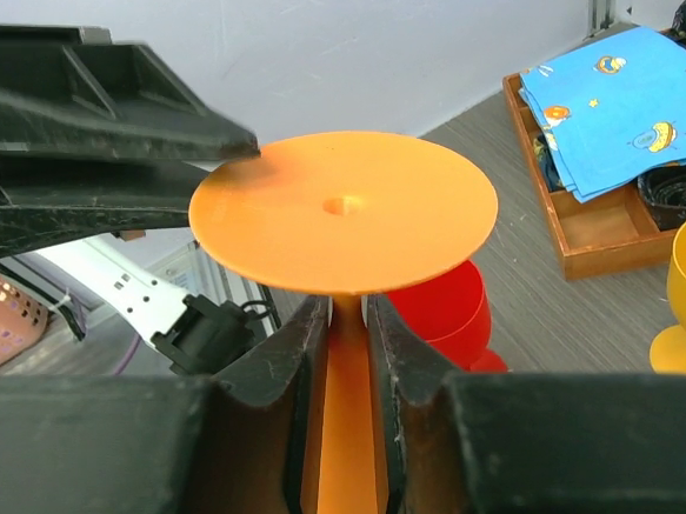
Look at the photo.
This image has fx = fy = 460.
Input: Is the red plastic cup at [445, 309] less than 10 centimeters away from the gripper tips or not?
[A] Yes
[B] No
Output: B
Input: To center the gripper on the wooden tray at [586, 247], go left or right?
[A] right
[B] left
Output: A
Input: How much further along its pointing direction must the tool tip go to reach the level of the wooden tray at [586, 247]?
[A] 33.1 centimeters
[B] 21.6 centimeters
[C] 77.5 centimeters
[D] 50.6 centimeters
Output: B
